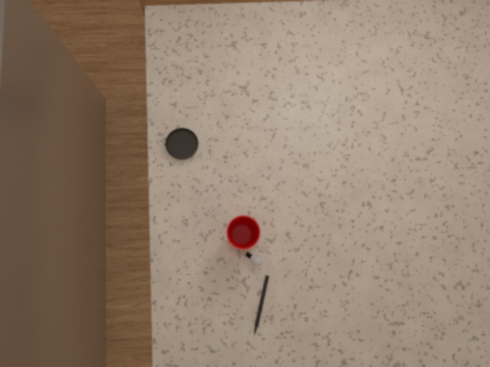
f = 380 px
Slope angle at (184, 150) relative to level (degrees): 0
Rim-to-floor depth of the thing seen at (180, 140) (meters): 0.010
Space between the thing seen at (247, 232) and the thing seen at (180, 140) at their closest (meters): 0.196
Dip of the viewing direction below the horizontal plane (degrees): 79
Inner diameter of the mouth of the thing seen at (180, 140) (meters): 0.078
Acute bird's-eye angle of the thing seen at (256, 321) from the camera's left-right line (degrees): 77
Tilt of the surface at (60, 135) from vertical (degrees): 0
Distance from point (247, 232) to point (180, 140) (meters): 0.281
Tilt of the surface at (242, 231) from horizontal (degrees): 0
